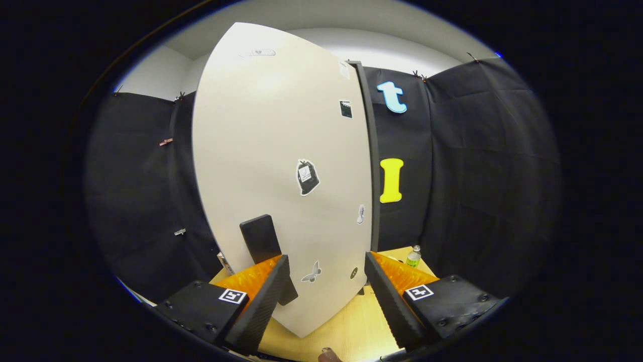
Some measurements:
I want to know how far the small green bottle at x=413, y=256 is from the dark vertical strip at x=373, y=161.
roughly 51.3 cm
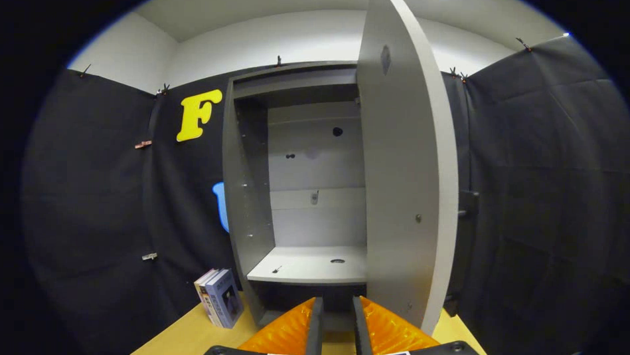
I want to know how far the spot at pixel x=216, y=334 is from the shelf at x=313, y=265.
roughly 50.6 cm
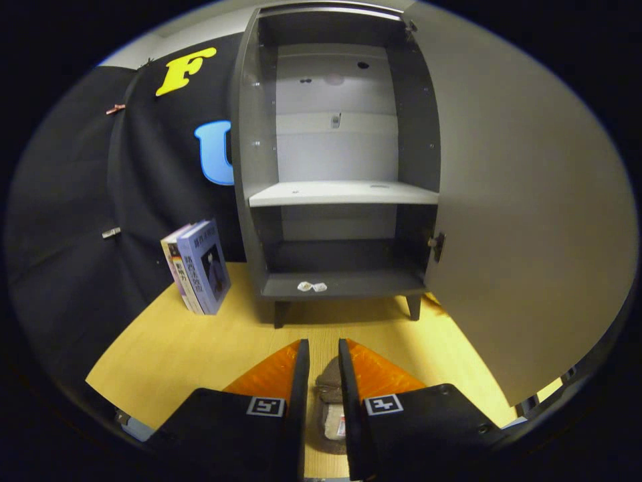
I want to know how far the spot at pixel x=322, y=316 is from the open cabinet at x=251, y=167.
roughly 39.3 cm
